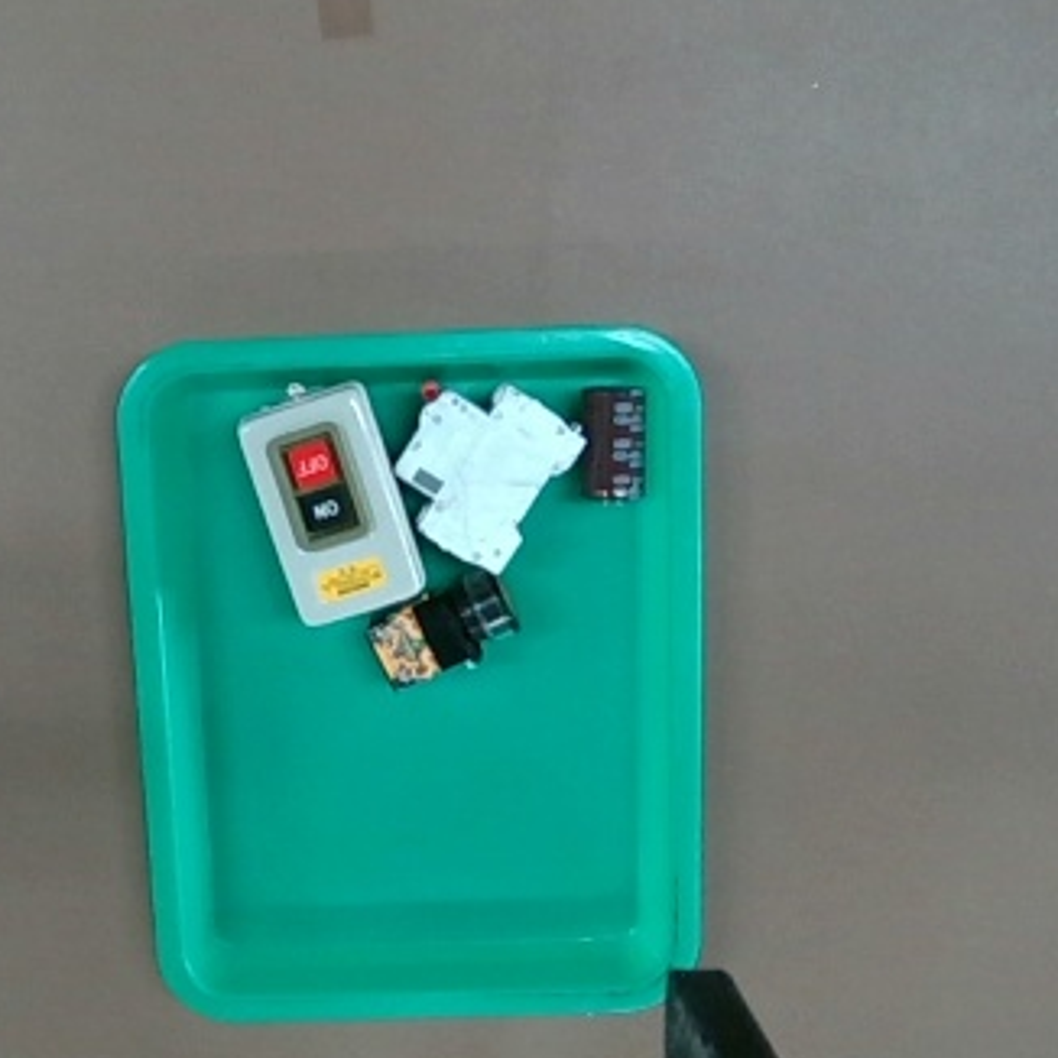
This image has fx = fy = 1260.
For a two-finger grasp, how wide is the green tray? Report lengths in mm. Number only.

265

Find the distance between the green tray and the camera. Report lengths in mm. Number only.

629

